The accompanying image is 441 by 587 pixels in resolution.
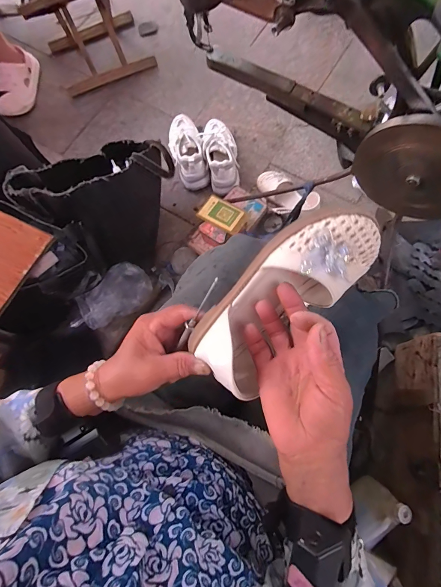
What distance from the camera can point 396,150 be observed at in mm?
371

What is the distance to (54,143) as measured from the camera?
970 millimetres

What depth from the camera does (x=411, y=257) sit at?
2.480 ft

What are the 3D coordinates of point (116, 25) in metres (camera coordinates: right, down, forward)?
(-0.338, -0.886, 1.088)

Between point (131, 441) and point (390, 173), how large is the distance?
46.6 centimetres

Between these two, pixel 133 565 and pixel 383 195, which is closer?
pixel 133 565

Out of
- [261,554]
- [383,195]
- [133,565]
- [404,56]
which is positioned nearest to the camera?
[133,565]

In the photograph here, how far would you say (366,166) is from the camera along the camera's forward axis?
410mm

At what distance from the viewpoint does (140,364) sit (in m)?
0.292

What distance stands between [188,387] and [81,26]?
1226 mm

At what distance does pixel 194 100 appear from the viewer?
0.983 metres

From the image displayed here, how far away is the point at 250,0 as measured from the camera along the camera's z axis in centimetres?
36.3

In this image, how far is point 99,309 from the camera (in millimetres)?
726

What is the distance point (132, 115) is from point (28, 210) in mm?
494

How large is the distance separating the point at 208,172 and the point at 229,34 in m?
0.508

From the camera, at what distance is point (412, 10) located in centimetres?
28.7

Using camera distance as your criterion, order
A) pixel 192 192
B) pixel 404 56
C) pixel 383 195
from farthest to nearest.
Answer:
pixel 192 192 → pixel 383 195 → pixel 404 56

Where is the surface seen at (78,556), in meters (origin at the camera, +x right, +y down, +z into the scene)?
(-0.095, 0.180, 0.208)

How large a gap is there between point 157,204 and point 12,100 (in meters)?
0.628

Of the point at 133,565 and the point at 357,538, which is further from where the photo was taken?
the point at 357,538

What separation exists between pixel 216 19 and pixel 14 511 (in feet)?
4.077

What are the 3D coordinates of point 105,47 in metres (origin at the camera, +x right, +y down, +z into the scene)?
(-0.374, -0.810, 1.084)

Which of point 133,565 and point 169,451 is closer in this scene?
point 133,565
